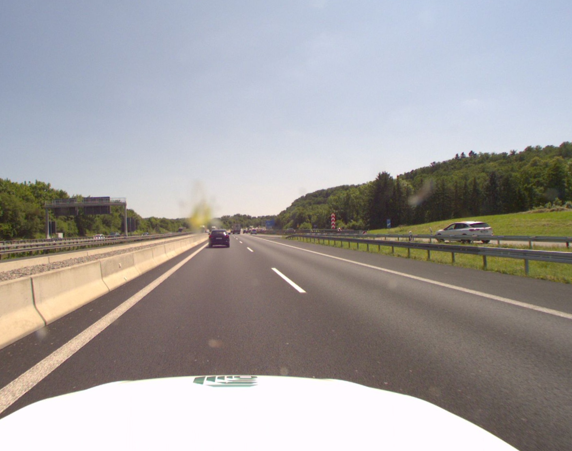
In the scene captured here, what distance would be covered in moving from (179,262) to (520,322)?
14.0m

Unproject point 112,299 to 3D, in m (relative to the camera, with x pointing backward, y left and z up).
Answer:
(-8.13, 3.86, -1.63)

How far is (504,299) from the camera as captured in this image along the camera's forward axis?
8.89m

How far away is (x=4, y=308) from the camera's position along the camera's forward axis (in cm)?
496

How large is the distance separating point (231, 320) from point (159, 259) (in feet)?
38.7

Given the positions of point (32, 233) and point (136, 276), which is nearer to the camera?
point (136, 276)

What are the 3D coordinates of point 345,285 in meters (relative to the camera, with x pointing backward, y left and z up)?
(-10.93, -1.47, -1.59)

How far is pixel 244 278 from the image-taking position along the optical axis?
11.9 m

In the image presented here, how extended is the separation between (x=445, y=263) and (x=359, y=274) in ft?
20.3

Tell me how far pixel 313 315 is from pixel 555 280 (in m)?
8.41

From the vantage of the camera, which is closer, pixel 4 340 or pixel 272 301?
pixel 4 340

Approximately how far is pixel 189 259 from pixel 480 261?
13.0 m

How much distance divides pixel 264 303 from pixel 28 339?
432 centimetres

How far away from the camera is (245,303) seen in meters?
7.97

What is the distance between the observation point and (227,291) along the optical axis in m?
9.55

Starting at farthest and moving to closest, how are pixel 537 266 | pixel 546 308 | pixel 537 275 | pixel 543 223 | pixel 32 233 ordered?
pixel 32 233, pixel 543 223, pixel 537 266, pixel 537 275, pixel 546 308

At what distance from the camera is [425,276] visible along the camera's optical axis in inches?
503

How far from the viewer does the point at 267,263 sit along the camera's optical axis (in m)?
17.5

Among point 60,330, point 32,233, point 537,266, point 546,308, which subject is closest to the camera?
point 60,330

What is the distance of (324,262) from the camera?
1776cm

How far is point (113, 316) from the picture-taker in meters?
6.56

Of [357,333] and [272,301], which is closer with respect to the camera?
[357,333]

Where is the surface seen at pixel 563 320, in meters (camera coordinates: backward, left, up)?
(-7.05, -4.26, -1.48)
